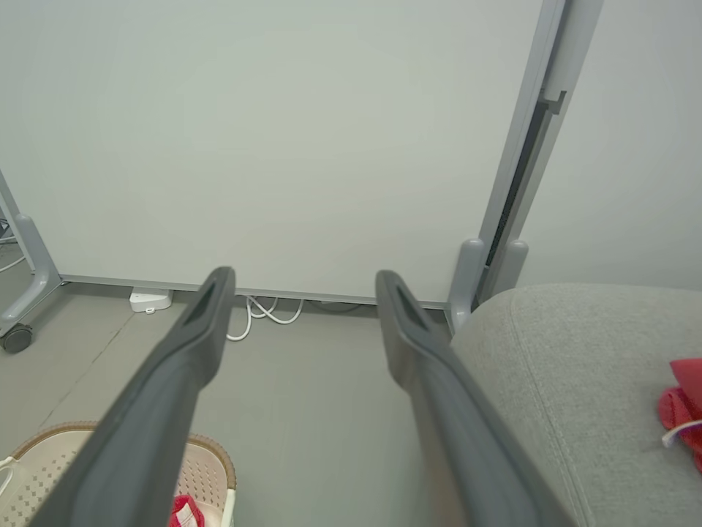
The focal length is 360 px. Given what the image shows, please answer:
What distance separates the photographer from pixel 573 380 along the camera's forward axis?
310 mm

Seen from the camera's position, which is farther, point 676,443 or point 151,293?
point 151,293

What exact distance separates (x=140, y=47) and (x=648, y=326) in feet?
2.424

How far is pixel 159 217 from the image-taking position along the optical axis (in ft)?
2.250

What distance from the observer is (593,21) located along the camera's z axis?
0.498 meters

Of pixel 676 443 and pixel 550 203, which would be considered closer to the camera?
pixel 676 443

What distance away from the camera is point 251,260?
743 millimetres

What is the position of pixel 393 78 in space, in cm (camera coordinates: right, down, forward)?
(6.2, -27.8, 54.2)

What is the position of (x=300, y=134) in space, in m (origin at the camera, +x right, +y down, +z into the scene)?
(-0.086, -0.217, 0.590)

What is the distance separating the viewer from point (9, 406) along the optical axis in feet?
1.908

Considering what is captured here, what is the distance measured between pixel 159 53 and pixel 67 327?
2.109 ft

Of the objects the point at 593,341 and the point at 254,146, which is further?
the point at 254,146

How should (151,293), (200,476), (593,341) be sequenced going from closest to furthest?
(593,341) < (200,476) < (151,293)

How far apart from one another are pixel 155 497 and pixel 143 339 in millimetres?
819

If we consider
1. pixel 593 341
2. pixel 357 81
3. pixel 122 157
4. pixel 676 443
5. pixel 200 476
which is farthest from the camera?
pixel 122 157

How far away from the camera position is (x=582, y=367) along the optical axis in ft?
1.044

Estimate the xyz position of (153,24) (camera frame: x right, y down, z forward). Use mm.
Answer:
(-296, -362, 495)

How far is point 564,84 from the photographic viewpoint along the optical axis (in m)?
0.546

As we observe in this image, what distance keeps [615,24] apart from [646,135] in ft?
0.586

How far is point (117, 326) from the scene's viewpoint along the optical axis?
2.517 ft

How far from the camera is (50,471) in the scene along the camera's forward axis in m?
0.421

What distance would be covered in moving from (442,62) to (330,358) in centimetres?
56.3

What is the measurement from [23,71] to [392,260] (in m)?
0.745
